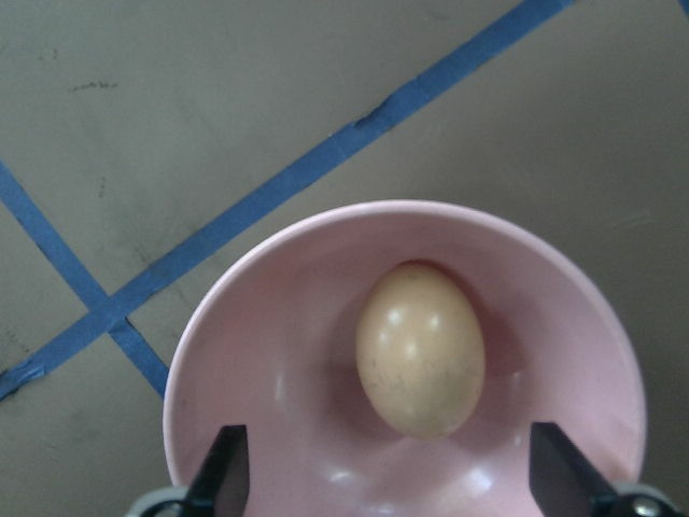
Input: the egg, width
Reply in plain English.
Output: Close to 42 millimeters.
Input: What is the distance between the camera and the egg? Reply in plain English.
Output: 156 millimeters from the camera.
